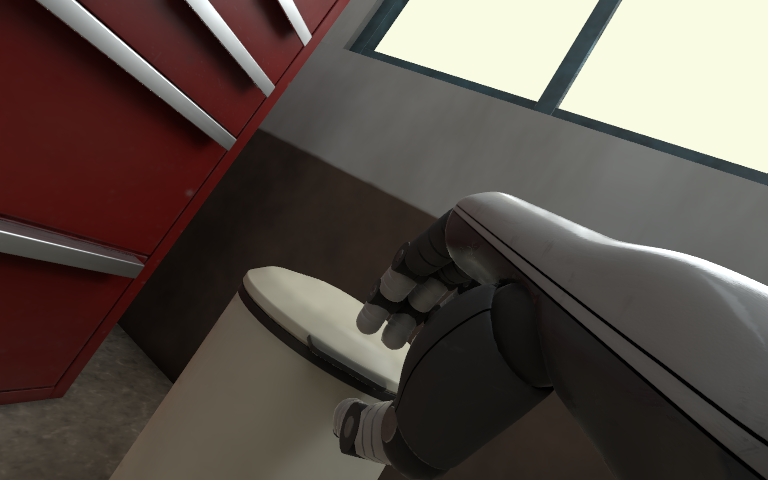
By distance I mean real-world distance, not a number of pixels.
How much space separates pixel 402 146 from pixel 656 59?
1.918ft

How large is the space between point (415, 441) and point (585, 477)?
0.559m

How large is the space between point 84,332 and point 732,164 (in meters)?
1.118

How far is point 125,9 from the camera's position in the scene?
37.5 cm

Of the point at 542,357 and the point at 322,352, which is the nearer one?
the point at 542,357

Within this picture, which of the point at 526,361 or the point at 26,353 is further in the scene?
the point at 26,353

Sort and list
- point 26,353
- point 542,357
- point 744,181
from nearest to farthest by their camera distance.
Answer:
point 542,357 < point 26,353 < point 744,181

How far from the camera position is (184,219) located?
560 mm

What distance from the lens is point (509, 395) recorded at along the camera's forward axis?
0.096 m

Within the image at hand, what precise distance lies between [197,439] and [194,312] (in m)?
0.565

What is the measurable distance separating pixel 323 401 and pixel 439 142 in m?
0.600

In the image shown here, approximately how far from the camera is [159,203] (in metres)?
0.512

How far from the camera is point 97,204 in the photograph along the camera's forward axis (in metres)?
0.443

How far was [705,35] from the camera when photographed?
0.714m

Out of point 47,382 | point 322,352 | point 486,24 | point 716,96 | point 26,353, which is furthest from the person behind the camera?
point 486,24

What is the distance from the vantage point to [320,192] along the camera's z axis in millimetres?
773

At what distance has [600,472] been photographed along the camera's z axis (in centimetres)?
49.6

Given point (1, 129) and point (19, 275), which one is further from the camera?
point (19, 275)

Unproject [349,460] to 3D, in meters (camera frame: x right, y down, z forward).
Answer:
(-0.030, 0.190, 0.285)

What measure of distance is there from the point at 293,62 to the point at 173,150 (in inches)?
10.15

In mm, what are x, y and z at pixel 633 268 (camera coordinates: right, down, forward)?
(58, 7, 77)

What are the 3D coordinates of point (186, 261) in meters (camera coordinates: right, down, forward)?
(-0.485, 0.053, 0.814)

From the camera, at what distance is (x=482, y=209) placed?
0.142 metres
